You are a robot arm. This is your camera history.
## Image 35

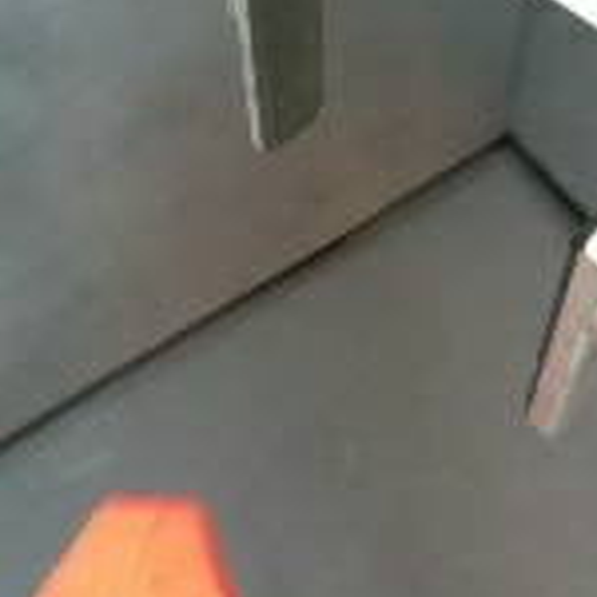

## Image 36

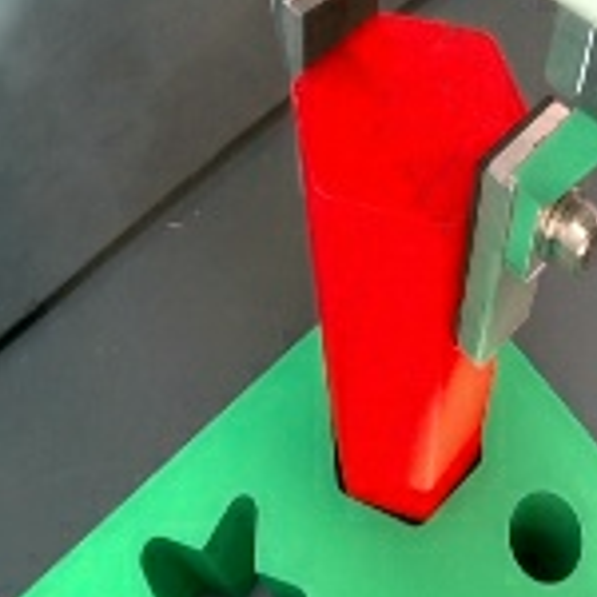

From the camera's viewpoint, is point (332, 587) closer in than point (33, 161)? Yes
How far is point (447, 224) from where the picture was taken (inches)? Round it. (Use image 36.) Somewhere near 5 inches.
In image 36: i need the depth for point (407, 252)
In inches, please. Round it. 5 inches.
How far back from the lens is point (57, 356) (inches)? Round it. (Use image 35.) About 12 inches.
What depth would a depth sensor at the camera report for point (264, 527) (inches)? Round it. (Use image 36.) Roughly 8 inches from the viewpoint.
